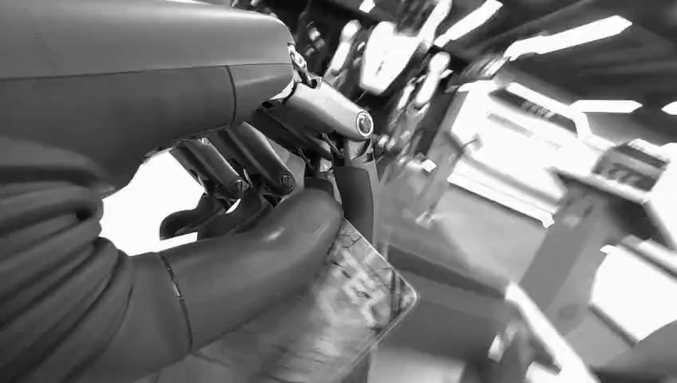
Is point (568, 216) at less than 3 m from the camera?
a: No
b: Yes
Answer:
b: Yes
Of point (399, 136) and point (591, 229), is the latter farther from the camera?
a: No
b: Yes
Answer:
a: No
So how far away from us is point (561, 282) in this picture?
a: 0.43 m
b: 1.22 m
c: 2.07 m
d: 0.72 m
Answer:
b: 1.22 m
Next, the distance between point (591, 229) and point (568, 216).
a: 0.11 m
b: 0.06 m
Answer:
a: 0.11 m
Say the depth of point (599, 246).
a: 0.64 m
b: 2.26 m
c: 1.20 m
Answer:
c: 1.20 m
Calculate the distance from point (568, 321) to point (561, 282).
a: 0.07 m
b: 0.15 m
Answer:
b: 0.15 m
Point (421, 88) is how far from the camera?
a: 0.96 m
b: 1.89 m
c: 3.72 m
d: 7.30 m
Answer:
b: 1.89 m
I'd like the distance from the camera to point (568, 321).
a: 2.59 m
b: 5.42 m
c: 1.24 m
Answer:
c: 1.24 m
